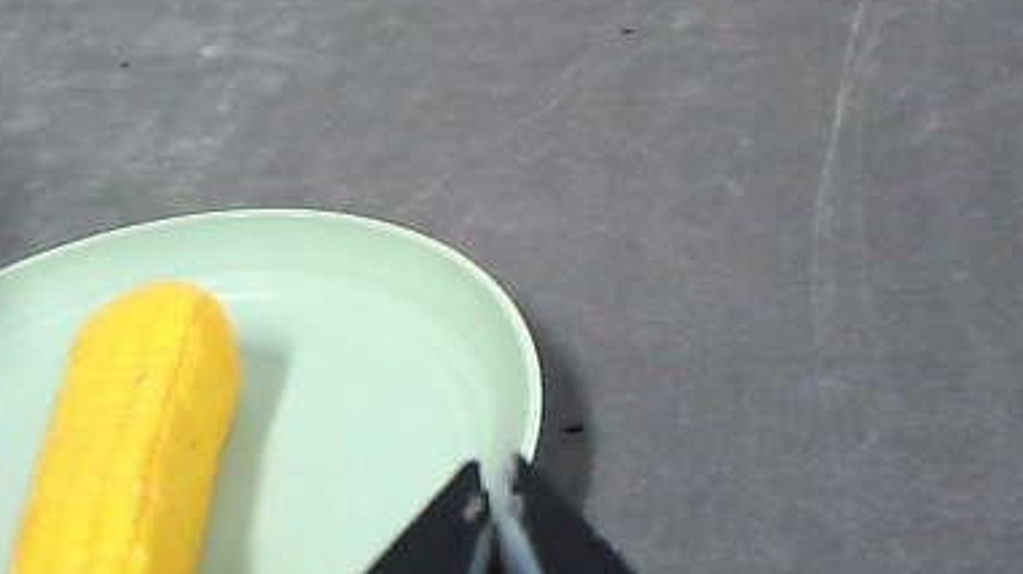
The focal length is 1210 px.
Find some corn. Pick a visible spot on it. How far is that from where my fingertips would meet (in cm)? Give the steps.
Where the fingertips would meet: pixel (495, 490), depth ≈ 13.4 cm
Corn: pixel (108, 543), depth ≈ 24.7 cm
Ahead = object depth - fingertip depth = 24.7 - 13.4 = 11.3 cm
Right of the fingertips ≈ -7.9 cm
Down from the fingertips ≈ 3.2 cm
Straight-line distance = sqrt(ahead^2 + right^2 + down^2) = sqrt(11.3^2 + (-7.9)^2 + 3.2^2) = 14.2 cm
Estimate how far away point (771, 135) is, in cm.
41.9
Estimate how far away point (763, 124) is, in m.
0.43
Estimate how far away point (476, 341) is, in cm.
32.1
